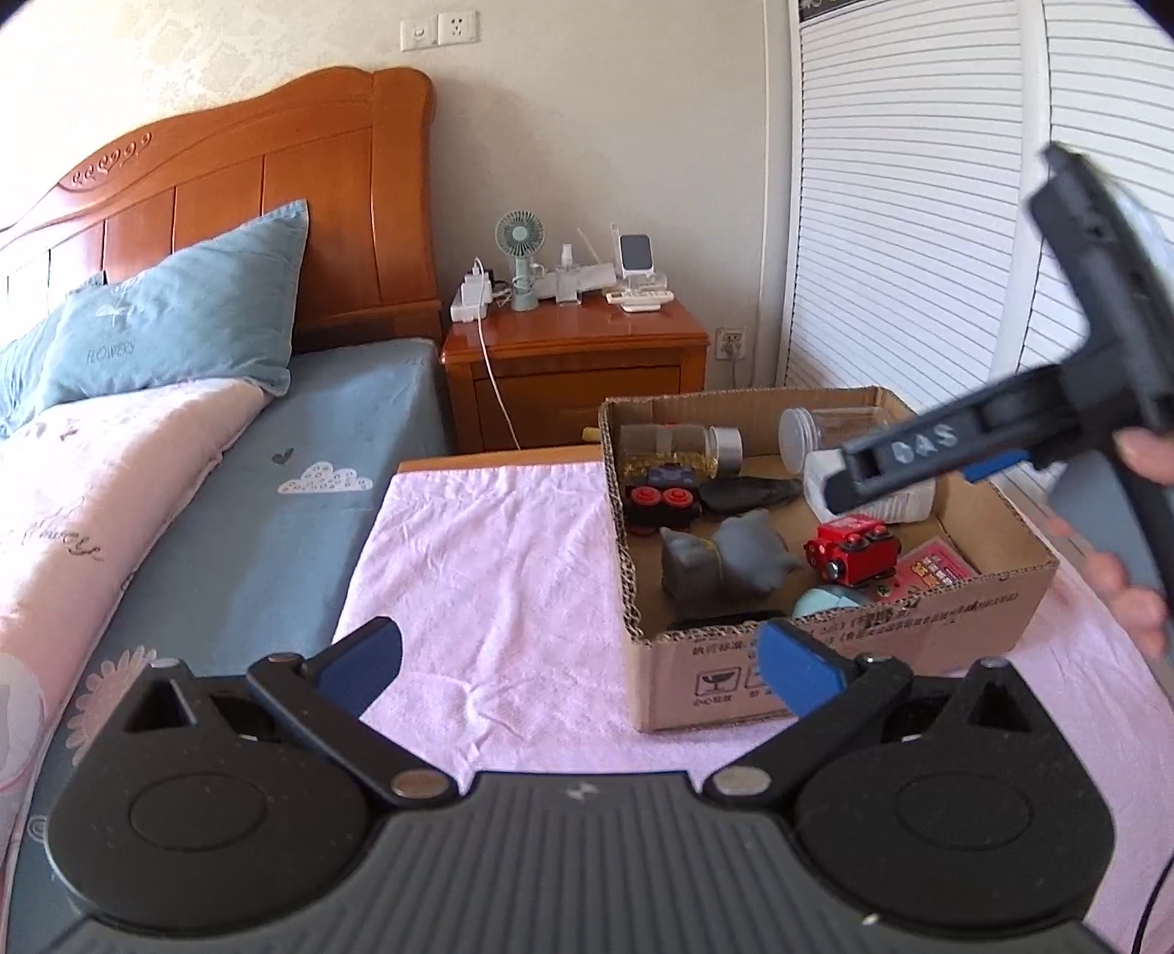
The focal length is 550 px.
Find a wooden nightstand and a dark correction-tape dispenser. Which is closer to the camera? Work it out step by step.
Wooden nightstand: pixel (580, 366), depth ≈ 95.3 cm
Dark correction-tape dispenser: pixel (748, 493), depth ≈ 38.7 cm
Depths: 38.7 < 95.3
Closer to the camera: dark correction-tape dispenser
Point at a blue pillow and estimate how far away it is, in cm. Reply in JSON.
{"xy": [184, 322], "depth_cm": 75.7}
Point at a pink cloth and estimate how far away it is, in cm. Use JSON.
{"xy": [484, 572], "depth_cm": 37.0}
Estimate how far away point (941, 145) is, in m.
0.576
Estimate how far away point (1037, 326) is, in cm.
47.8
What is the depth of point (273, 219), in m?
0.885
